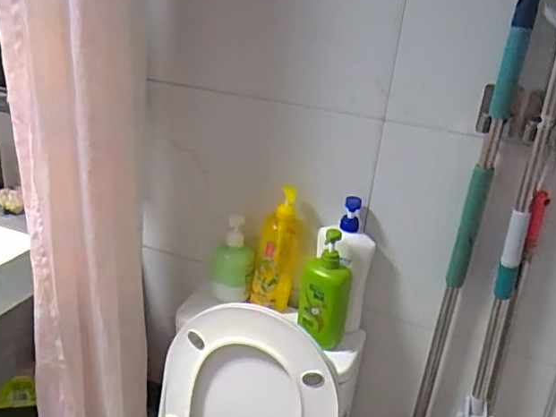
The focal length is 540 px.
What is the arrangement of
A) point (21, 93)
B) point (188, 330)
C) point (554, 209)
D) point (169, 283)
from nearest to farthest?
point (21, 93) < point (554, 209) < point (188, 330) < point (169, 283)

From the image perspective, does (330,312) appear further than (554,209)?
Yes

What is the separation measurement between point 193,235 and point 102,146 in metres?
0.422

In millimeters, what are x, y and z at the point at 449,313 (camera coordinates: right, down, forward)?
(336, 208, 1065)

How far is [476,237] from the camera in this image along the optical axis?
99.2 centimetres

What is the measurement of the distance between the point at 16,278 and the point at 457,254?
0.834 m

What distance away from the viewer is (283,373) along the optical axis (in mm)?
998

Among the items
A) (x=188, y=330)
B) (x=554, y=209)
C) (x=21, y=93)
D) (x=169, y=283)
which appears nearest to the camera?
(x=21, y=93)

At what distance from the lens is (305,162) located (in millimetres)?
1132

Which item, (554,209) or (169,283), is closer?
(554,209)

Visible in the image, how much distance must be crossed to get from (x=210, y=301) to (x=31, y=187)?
0.437 m

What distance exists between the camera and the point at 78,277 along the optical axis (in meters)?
0.991

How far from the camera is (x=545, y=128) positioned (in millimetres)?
895

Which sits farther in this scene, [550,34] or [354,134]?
[354,134]

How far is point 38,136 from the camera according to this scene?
0.805 meters

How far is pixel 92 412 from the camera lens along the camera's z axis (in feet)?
3.580

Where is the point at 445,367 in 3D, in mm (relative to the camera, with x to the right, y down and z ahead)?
(338, 321, 1090)

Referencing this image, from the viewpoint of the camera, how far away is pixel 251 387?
3.350 feet

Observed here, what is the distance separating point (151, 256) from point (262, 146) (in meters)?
0.392

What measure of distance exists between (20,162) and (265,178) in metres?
0.507

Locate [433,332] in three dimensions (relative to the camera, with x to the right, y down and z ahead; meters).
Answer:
(0.313, 0.250, 1.088)

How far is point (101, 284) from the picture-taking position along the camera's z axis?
3.294ft

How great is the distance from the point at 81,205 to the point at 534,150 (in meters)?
0.763
